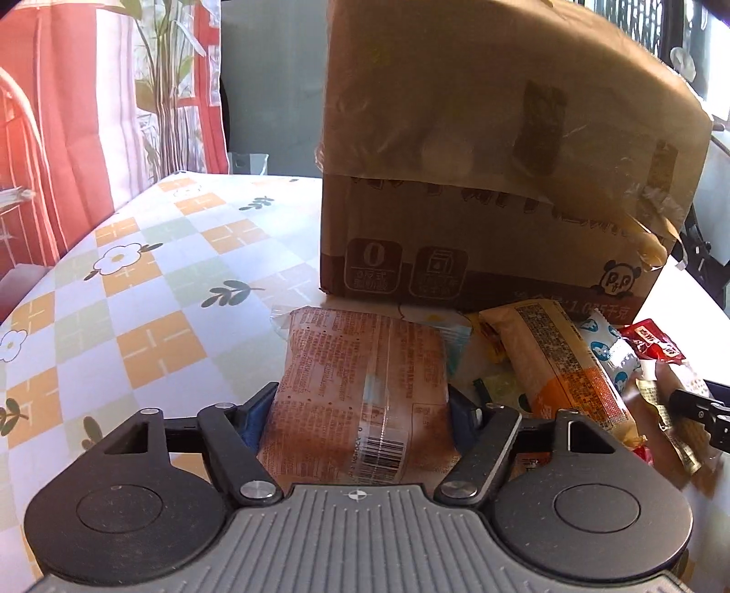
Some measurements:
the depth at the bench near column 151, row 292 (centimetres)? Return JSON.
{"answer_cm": 23.9}
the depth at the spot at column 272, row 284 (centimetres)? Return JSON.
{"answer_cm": 25.8}
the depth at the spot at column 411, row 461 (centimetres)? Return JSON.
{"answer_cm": 10.9}
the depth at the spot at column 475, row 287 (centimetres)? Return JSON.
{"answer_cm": 23.0}
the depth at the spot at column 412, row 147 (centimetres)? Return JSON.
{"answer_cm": 17.0}
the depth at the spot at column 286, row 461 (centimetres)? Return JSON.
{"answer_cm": 10.8}
